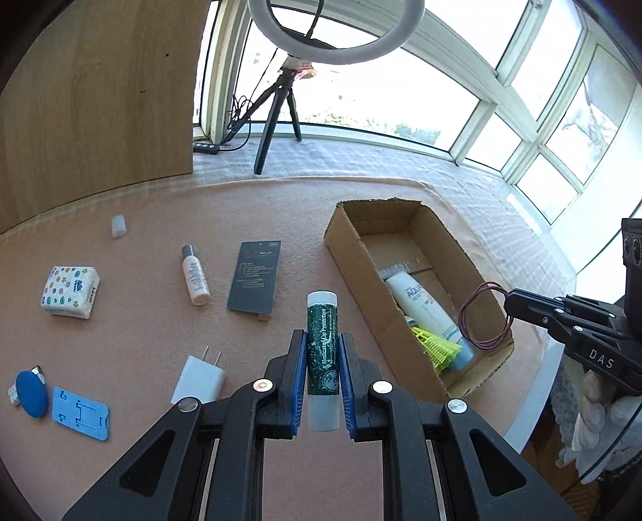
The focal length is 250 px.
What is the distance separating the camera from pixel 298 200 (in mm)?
370

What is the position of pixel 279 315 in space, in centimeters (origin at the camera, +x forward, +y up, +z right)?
(25.1, -4.3, -4.4)

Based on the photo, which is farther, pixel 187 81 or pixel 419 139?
pixel 419 139

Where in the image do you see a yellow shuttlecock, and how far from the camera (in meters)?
[435, 346], 0.228 meters

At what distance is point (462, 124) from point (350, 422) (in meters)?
1.069

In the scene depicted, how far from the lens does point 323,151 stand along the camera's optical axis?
20.04 inches

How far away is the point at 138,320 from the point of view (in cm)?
19.6

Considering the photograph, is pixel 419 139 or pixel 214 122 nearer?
pixel 214 122

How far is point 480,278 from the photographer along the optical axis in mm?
295

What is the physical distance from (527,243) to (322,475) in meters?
0.938

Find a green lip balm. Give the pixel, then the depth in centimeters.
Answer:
(322, 348), 11.2 centimeters

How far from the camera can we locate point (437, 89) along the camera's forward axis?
22.22 inches

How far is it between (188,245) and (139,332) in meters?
0.121

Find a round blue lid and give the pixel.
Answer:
[31,394]

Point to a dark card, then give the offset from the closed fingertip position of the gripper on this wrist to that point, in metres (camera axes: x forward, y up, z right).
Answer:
[254, 276], offset (0.128, 0.032, -0.073)

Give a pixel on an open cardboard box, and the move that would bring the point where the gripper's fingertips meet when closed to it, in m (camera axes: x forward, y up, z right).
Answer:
(353,256), offset (0.140, 0.053, 0.035)

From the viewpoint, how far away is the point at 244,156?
41.4 cm

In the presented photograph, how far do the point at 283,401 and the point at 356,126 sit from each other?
2.326ft

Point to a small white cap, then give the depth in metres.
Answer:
(118, 226), 0.235 metres

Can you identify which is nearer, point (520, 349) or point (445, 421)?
point (445, 421)

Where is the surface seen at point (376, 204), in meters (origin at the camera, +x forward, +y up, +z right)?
(0.320, 0.093, 0.073)

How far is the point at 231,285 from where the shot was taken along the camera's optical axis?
253mm

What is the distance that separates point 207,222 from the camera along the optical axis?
0.964 feet
